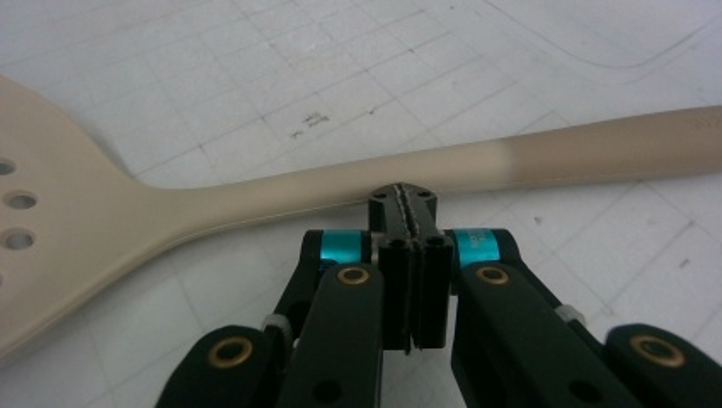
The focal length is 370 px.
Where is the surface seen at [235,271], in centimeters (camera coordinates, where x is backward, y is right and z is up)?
(-10.4, -3.5, -1.9)

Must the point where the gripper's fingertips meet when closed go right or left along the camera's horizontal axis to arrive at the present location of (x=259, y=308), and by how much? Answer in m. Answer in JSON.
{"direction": "left", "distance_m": 0.036}

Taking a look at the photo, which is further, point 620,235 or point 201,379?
point 620,235

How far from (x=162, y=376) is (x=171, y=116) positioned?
87mm

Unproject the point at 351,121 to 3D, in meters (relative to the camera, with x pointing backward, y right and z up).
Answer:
(-0.134, -0.003, 0.030)

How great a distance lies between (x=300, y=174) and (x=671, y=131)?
0.357 feet

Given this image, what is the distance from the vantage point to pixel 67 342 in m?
0.094

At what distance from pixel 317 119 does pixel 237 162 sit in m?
0.032

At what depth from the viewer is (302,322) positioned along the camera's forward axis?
0.072m

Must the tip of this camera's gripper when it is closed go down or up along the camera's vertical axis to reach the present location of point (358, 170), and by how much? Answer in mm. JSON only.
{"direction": "up", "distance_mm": 17}

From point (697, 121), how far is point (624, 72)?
0.055 m

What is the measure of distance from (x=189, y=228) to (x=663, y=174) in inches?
6.04

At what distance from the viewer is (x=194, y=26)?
158 millimetres

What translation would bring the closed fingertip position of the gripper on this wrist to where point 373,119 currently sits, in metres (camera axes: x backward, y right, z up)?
(-0.022, -0.004, 0.039)

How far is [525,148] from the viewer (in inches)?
3.97

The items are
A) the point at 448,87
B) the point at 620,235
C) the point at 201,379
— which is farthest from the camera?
the point at 448,87

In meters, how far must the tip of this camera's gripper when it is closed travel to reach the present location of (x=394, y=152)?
0.030

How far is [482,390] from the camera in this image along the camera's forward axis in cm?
6.2

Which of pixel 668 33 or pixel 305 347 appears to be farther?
pixel 668 33

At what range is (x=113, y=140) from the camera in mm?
127

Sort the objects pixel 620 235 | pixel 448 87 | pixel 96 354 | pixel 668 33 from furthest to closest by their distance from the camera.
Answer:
pixel 668 33, pixel 448 87, pixel 620 235, pixel 96 354

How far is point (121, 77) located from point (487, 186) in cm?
14.0

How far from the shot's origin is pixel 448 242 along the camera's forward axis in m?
0.073

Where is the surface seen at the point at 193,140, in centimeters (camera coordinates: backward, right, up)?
(-12.7, -5.7, 2.2)

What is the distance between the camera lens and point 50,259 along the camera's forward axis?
0.101 metres

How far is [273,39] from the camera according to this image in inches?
6.11

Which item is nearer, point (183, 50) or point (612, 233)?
point (612, 233)
